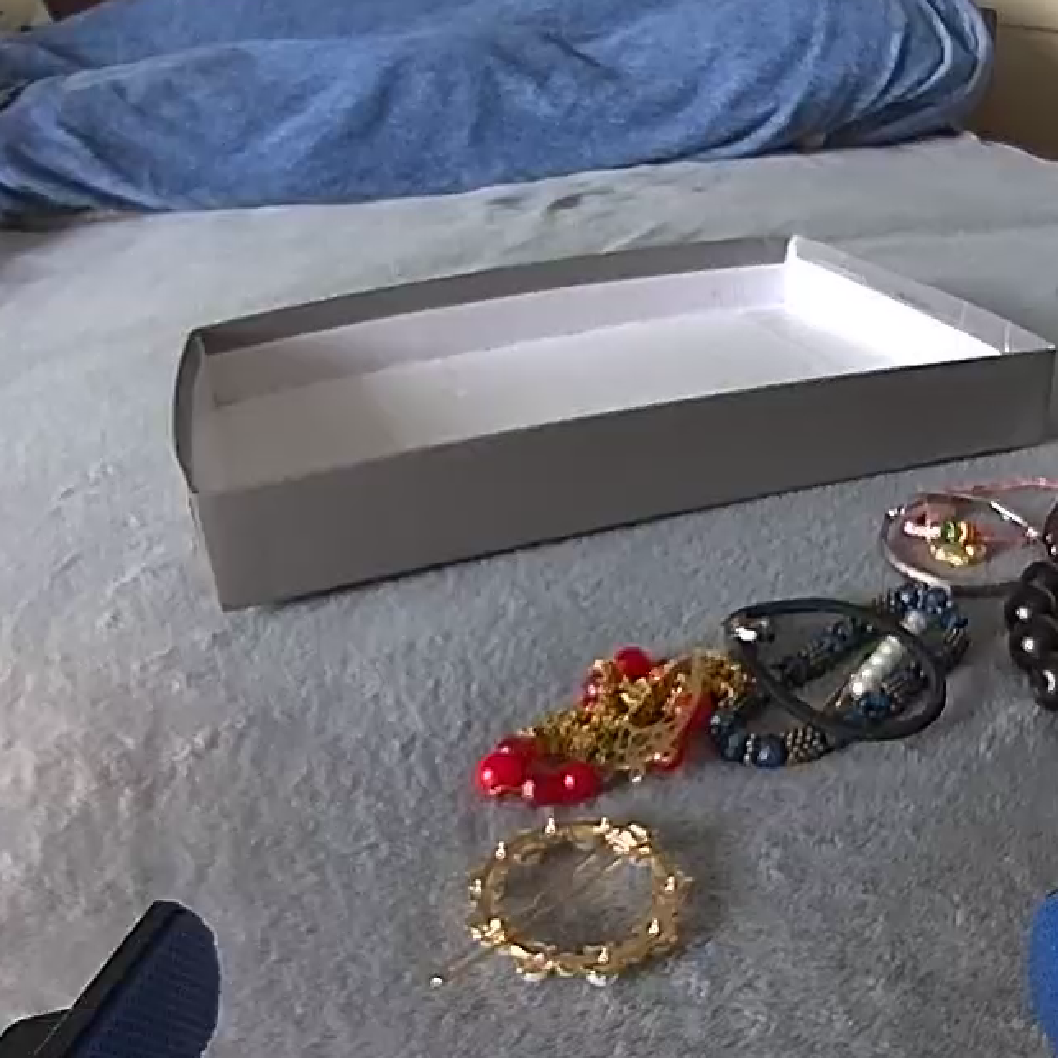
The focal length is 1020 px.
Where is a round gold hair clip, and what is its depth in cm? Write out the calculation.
Location: (603, 840)
Endpoints: (469, 901), (682, 901)
Size in the image = 682 - 469 = 213 px
Real size: about 3.8 cm
Distance = focal length * real size / size in the image = 1020 * 3.8 / 213 = 18.2 cm
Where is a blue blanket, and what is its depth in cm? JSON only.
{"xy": [685, 17], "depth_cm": 105.4}
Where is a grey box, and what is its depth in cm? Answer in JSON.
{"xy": [347, 477], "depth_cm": 25.6}
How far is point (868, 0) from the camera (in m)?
1.021
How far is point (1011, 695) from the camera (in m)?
0.227
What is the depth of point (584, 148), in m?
1.032
